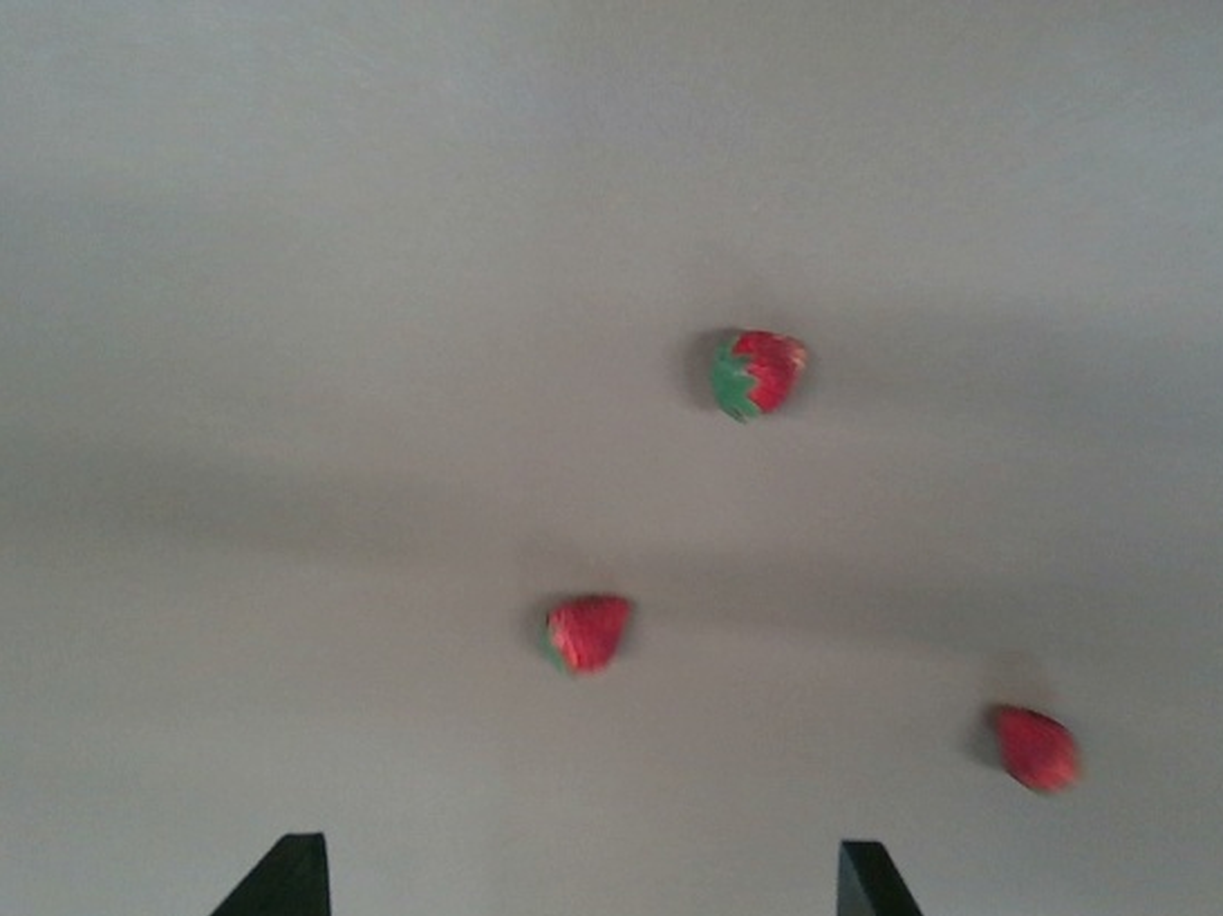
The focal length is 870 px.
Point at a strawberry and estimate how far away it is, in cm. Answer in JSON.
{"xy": [760, 368], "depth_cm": 30.3}
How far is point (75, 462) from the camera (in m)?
0.347
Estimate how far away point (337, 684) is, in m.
0.388
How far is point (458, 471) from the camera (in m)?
0.346
